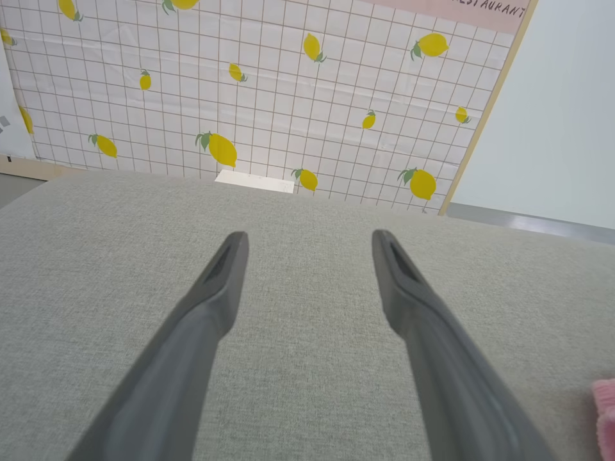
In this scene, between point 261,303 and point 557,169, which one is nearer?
point 261,303

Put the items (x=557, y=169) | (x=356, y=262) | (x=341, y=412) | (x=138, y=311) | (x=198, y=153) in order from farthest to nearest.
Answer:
1. (x=557, y=169)
2. (x=198, y=153)
3. (x=356, y=262)
4. (x=138, y=311)
5. (x=341, y=412)

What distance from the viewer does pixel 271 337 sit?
213mm

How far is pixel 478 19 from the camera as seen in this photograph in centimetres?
68.6

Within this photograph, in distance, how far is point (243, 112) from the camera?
2.651ft

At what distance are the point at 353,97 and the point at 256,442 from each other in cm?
78.0

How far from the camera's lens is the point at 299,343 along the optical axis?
212mm

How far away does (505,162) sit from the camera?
1034mm

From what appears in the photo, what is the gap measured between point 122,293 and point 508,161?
116.5 cm

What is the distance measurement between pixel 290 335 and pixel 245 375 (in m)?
0.04

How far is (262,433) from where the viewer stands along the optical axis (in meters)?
0.17

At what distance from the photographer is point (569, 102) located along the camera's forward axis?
3.023 feet

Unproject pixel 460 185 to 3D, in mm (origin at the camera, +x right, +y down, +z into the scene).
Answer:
(525, -157, 1087)

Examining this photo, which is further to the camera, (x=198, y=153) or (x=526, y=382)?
(x=198, y=153)

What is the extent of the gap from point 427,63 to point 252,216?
654mm

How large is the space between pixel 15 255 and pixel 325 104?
0.71 meters

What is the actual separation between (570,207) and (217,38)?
128.6 centimetres

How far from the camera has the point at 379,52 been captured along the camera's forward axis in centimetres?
72.7

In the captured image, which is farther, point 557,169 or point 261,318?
point 557,169

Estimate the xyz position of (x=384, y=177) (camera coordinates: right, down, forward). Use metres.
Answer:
(0.221, -0.156, 0.904)

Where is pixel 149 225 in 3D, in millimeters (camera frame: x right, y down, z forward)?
(-152, -6, 296)

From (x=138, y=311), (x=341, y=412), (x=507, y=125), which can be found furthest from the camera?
(x=507, y=125)

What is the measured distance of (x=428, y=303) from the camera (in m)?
0.08
